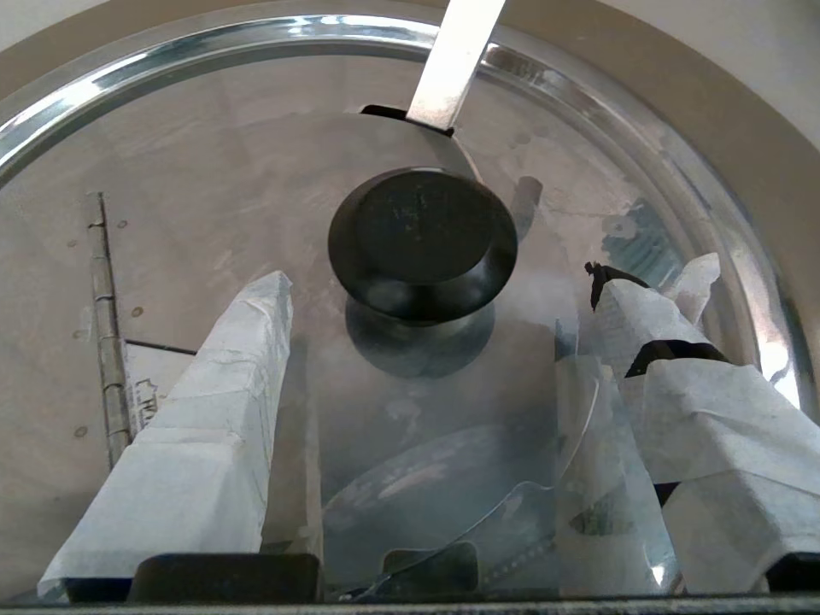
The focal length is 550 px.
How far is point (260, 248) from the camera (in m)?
0.152
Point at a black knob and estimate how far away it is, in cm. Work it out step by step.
Pixel: (421, 231)
Endpoints: (335, 214), (509, 276)
Size in pixels = √((509 − 335)² + (276 − 214)²) = 185 px
Real size ≈ 4.3 cm
Distance = focal length × real size ÷ size in pixels = 550 × 4.3 ÷ 185 = 12.8 cm
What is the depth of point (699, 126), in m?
0.161
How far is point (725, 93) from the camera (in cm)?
16.7
